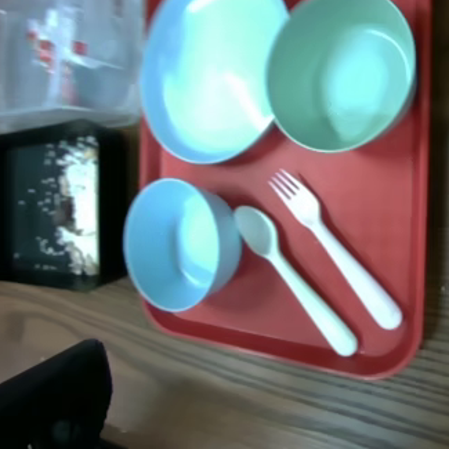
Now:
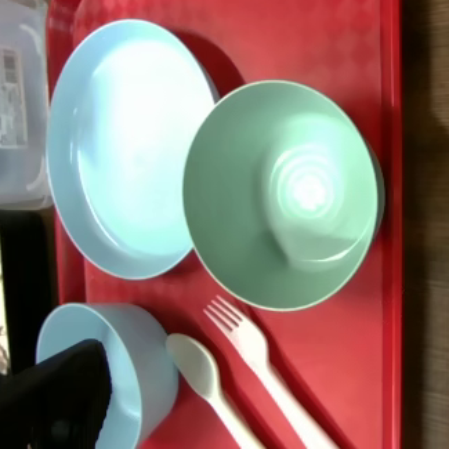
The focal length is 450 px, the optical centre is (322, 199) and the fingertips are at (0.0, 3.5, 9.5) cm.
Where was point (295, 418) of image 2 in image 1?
[340, 260]
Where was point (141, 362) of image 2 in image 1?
[220, 224]
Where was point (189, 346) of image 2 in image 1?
[253, 215]
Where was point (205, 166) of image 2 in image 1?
[287, 52]
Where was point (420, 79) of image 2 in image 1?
out of view
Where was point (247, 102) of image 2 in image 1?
[321, 3]
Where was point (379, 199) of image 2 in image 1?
[414, 75]
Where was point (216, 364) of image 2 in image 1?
[275, 227]
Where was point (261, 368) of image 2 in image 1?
[315, 223]
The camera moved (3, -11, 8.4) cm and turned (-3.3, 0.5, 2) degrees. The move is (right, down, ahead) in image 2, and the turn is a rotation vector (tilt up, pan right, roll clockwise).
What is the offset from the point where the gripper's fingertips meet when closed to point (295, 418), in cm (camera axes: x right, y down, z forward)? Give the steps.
In image 1: (340, 260)
Lens distortion: small
With the camera's turn undone = (340, 260) rotated by (3.3, -0.5, -2) degrees = (338, 233)
Disparity in y = 233 − 418 = -185 px
Pixels from centre = 233 − 199 = 34 px
Depth = (focal length × move down − pixels from centre × move ahead) / disparity = (450 × (-11) − 34 × 8.4) / (-185) = (-4950 − 285.6) / (-185) = -5235.6 / (-185) = 28.3 cm
Right of the camera = (x − centre x) × depth / focal length = (295 − 322) × 28.3 / 450 = -1.7 cm
Down from the camera = (y − centre y) × depth / focal length = (418 − 199) × 28.3 / 450 = 13.8 cm
Offset = (right, down, depth) − fingertips = (-1.7, 13.8, 28.3) − (0.0, 3.5, 9.5) = (-1.7, 10.3, 18.8) cm
Is that point where the fingertips would close? no
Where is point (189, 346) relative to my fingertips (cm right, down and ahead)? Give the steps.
In image 1: (253, 215)
Lens distortion: small
With the camera's turn undone = (253, 215) rotated by (3.3, -0.5, -2) degrees = (249, 192)
Disparity in y = 192 − 346 = -154 px
Pixels from centre = 192 − 199 = -7 px
Depth = (focal length × move down − pixels from centre × move ahead) / disparity = (450 × (-11) − (-7) × 8.4) / (-154) = (-4950 − (-58.8)) / (-154) = -4891.2 / (-154) = 31.8 cm
Right of the camera = (x − centre x) × depth / focal length = (189 − 322) × 31.8 / 450 = -9.4 cm
Down from the camera = (y − centre y) × depth / focal length = (346 − 199) × 31.8 / 450 = 10.4 cm
Offset = (right, down, depth) − fingertips = (-9.4, 10.4, 31.8) − (0.0, 3.5, 9.5) = (-9.4, 6.9, 22.3) cm
Is that point where the fingertips would close? no
